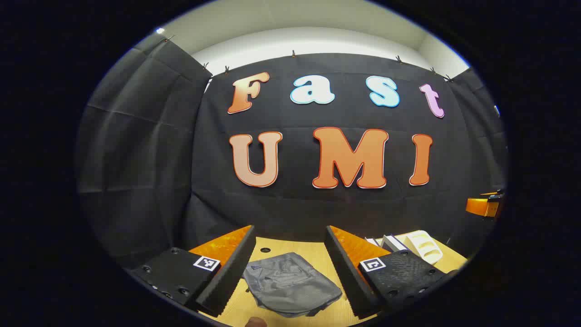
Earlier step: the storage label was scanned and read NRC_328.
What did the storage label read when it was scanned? The storage label read NRC_328.
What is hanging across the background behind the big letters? A black cloth backdrop.
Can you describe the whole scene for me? A fisheye camera looks past two gripper jaws toward a wooden table with a dark, soft fabric item lying on it. Behind the table hangs a black cloth backdrop with large colourful letters on it. A few pale items sit toward the right side of the table.
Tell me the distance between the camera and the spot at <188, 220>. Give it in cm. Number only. 78.7
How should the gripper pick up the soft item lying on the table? Pinch a fold of the fabric and lift gently.
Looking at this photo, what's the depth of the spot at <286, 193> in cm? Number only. 75.6
